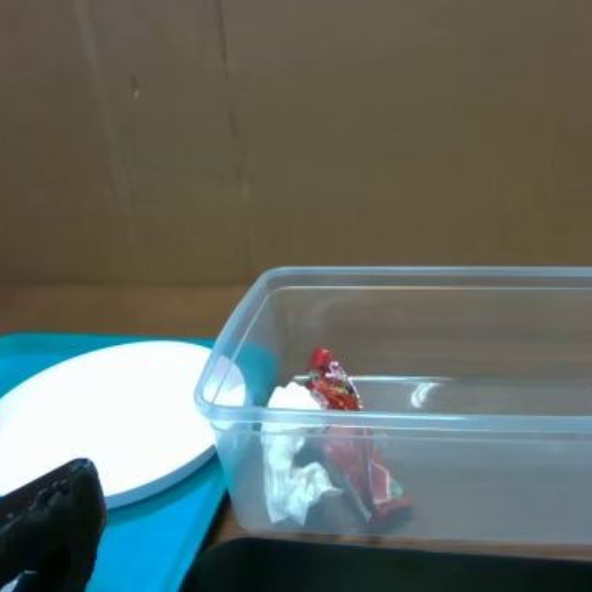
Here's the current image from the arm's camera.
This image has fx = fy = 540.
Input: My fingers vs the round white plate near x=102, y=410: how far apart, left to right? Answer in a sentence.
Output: Seen from the wrist camera, the round white plate near x=102, y=410 is offset from the fingertips by 7.8 in to the left.
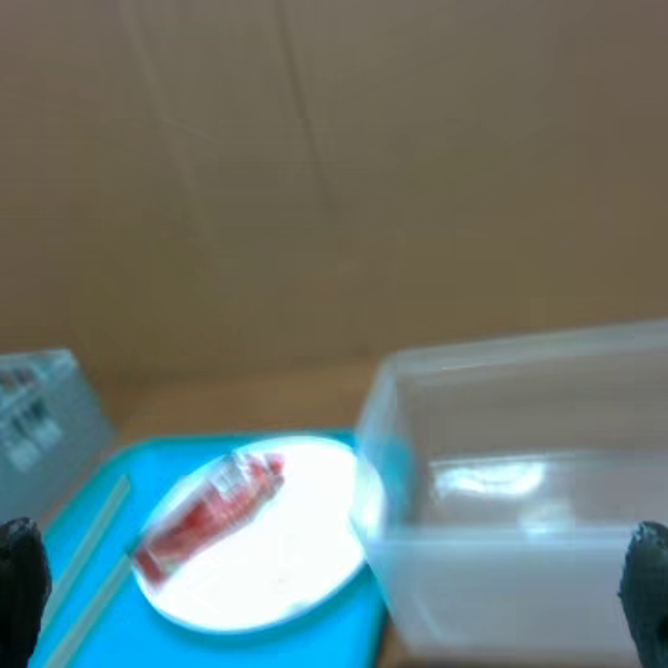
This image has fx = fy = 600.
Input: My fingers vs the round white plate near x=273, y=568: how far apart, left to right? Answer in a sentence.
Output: Seen from the wrist camera, the round white plate near x=273, y=568 is offset from the fingertips by 1.7 in to the left.
